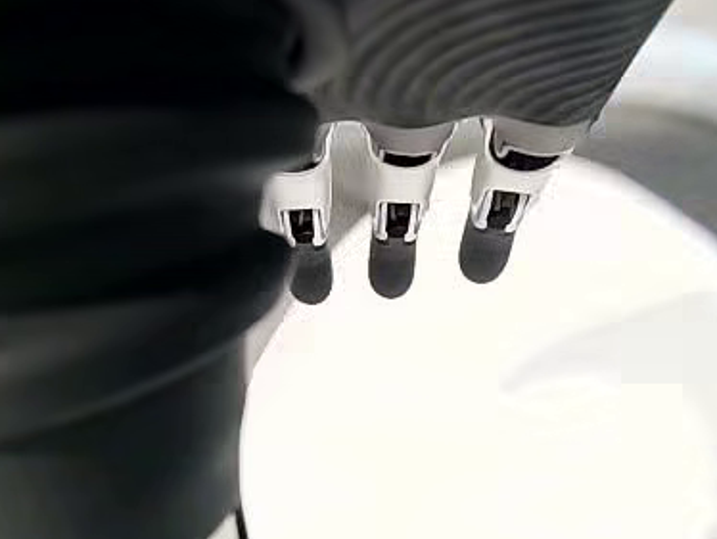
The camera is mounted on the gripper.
From the camera, how far is the spot at (x=202, y=411)? 0.059 meters
the depth at the spot at (x=204, y=501)? 0.062 meters
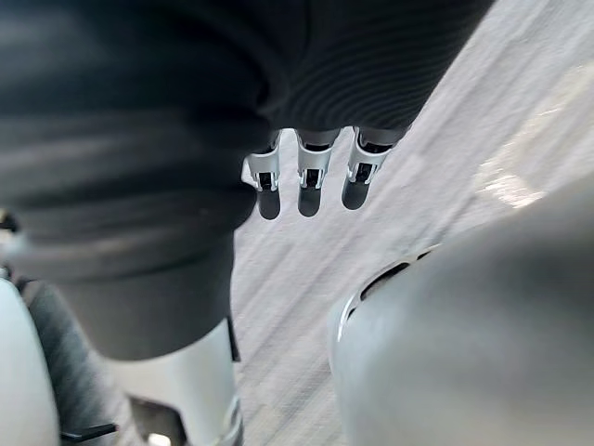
From the camera, how far is the spot at (x=83, y=229)? 0.046 meters
the depth at the spot at (x=69, y=399)? 0.948 meters
